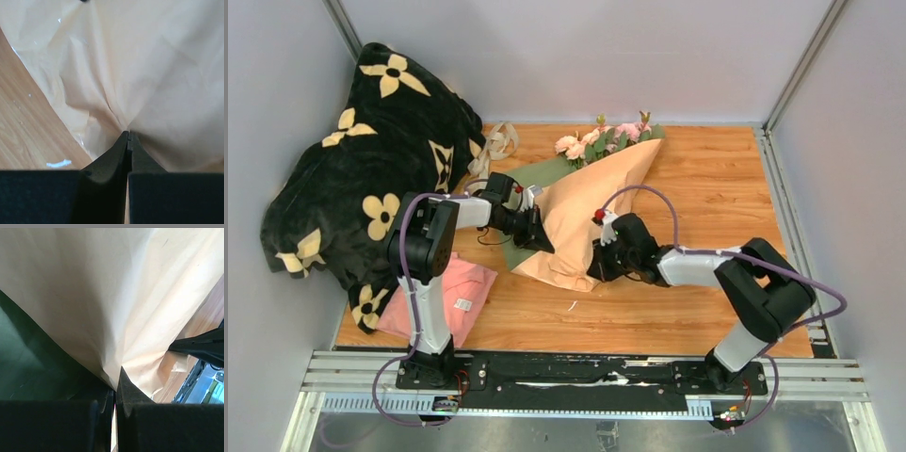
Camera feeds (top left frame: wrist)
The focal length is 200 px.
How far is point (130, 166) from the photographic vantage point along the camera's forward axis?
0.08 metres

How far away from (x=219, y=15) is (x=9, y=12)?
0.17 metres

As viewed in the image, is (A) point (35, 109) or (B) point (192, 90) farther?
(A) point (35, 109)

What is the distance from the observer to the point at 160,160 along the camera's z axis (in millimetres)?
138

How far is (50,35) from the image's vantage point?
175 millimetres

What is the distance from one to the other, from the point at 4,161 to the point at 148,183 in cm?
25.5

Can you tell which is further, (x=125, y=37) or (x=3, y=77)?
(x=3, y=77)

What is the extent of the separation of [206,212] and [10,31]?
8.39 inches

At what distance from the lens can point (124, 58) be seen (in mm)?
139

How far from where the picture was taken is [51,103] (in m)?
0.19

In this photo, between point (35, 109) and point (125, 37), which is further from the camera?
point (35, 109)

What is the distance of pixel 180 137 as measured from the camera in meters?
0.12

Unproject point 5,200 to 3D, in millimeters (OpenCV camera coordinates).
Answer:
(-16, 14, 33)

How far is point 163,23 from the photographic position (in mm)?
119

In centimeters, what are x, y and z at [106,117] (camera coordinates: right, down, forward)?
(-0.4, 0.4, 15.7)

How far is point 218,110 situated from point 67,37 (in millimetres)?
124

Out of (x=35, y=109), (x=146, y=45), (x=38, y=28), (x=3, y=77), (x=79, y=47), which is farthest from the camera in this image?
(x=3, y=77)

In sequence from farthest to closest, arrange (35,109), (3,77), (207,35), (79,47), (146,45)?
(3,77) → (35,109) → (79,47) → (146,45) → (207,35)

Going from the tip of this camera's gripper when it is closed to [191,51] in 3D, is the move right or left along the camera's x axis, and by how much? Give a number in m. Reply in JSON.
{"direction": "right", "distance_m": 0.033}

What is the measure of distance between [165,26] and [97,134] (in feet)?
0.30

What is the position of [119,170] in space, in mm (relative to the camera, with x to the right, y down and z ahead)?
(3, 24, 81)

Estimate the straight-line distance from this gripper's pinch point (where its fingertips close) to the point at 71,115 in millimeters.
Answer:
58

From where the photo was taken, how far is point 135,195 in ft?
0.10

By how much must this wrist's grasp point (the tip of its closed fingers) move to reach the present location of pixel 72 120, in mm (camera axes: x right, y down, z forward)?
(-48, -11, 31)

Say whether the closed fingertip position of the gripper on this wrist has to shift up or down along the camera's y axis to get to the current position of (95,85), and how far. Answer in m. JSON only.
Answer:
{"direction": "up", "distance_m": 0.039}

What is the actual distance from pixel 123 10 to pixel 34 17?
3.32 inches

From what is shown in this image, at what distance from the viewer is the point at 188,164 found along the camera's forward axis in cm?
12.8
